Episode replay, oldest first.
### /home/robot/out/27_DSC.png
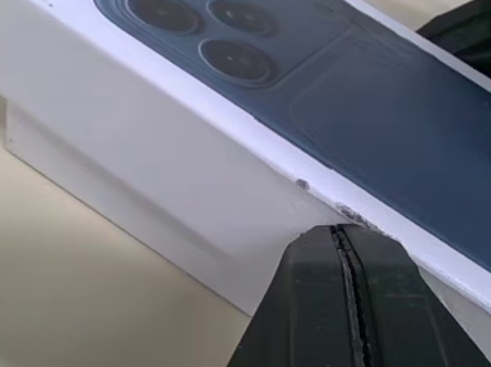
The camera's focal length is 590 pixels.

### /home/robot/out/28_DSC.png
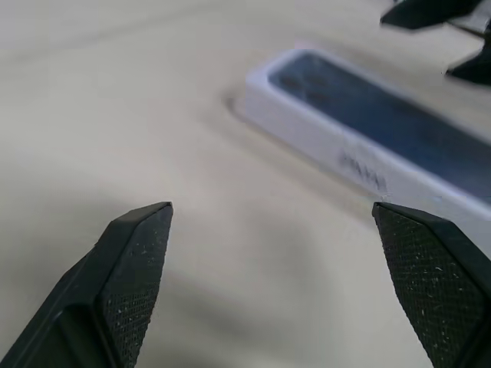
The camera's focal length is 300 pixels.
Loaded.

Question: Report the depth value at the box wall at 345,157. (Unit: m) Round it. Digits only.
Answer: 0.18

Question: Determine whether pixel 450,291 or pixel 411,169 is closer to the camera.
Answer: pixel 450,291

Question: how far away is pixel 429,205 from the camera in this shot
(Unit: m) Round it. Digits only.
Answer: 0.16

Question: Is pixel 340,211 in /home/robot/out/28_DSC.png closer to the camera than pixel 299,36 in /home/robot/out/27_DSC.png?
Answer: No.

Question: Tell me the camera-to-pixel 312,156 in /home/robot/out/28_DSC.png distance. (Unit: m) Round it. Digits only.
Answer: 0.19

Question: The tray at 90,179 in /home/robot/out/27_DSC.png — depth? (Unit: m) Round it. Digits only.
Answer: 0.14

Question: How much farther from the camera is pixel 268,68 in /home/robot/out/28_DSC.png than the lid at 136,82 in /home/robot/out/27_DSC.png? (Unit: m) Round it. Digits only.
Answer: 0.09

